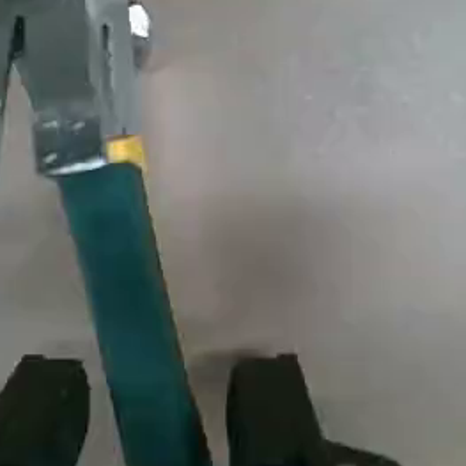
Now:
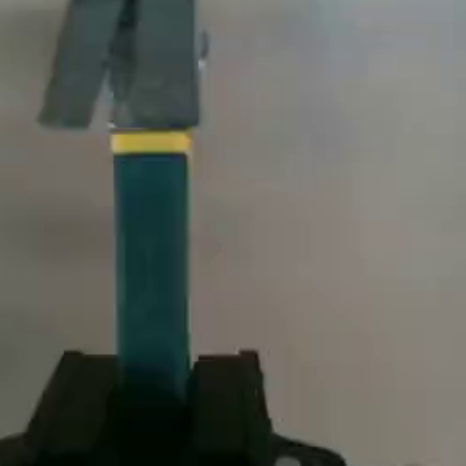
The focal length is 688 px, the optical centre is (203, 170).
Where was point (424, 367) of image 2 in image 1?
out of view
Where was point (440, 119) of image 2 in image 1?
out of view
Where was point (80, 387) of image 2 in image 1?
on the gripper
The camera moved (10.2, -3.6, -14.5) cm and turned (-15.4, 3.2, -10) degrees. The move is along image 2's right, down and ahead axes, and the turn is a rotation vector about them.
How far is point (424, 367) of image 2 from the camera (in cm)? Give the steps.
Match in image 1: out of view, so can't triangulate
Depth by eye ≈ 34.1 cm
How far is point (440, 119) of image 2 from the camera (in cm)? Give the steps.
Match in image 1: out of view, so can't triangulate
Depth by eye ≈ 31.3 cm
